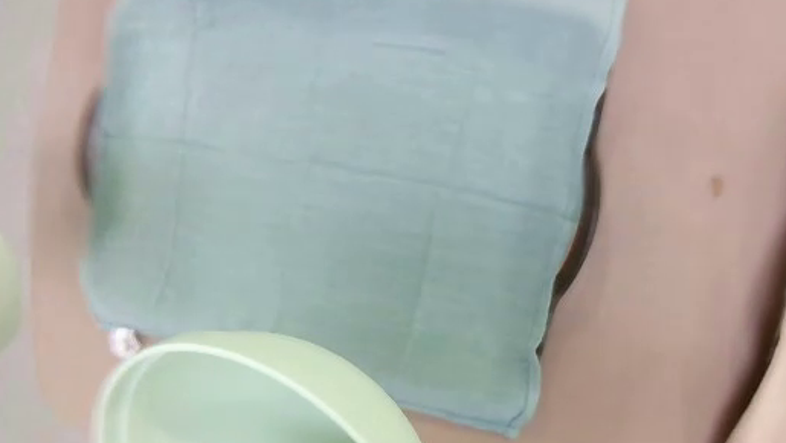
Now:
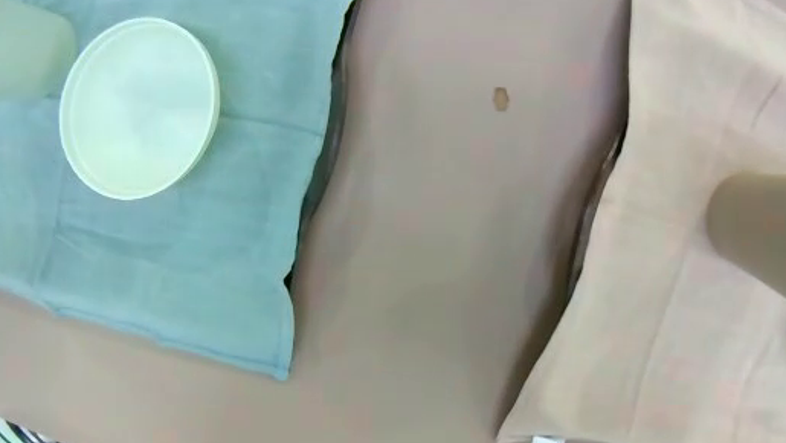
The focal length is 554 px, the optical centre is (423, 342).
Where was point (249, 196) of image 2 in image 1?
[498, 271]
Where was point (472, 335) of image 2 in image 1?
[686, 394]
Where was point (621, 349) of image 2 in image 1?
out of view
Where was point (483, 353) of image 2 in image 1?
[693, 410]
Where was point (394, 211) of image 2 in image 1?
[627, 287]
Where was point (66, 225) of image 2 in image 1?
[296, 290]
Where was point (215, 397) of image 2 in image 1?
out of view
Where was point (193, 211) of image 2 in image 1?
[441, 283]
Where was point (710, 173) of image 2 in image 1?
out of view
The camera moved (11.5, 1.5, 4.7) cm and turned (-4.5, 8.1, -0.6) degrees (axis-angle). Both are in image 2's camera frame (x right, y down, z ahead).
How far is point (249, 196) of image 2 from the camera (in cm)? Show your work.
In image 1: (498, 271)
Lens distortion: too large to triangulate
Depth by eye ≈ 34.8 cm
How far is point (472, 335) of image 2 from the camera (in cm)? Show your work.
In image 1: (686, 394)
Lens distortion: too large to triangulate
Depth by eye ≈ 38.6 cm
